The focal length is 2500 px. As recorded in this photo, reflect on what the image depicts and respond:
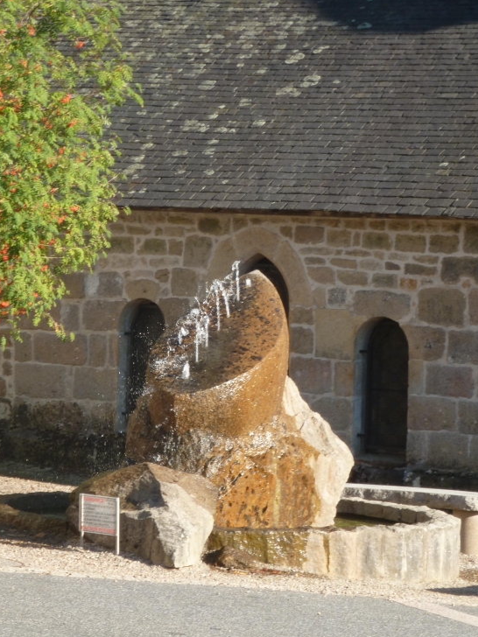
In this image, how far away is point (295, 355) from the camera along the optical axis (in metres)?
25.9

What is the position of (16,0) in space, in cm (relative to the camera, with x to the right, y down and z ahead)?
(-170, -243, 1908)

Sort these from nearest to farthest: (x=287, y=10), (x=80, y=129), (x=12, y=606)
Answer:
(x=12, y=606) < (x=80, y=129) < (x=287, y=10)

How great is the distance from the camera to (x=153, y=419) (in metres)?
17.6

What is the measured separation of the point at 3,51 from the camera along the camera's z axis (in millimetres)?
18255

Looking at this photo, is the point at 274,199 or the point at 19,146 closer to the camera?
the point at 19,146

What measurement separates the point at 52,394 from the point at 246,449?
1111 cm

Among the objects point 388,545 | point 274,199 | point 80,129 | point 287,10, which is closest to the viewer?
point 388,545

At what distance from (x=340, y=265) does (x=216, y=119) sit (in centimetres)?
288

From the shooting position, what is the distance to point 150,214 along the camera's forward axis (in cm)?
2703

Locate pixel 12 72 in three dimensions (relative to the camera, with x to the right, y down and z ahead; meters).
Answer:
(-1.65, -1.80, 18.24)

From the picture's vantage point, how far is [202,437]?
17.3 metres

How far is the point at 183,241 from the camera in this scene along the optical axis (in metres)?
26.9

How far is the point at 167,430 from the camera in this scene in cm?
1742

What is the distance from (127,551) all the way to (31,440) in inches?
467

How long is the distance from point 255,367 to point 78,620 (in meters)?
4.54

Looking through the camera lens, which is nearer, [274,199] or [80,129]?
[80,129]

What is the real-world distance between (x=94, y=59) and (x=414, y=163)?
4.53 metres

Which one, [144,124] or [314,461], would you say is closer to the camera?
[314,461]

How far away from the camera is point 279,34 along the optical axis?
29035 mm

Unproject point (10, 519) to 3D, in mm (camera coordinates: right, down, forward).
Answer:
(-1644, 1448, 18016)

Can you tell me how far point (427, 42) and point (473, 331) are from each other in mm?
4738

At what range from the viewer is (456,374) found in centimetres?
2434
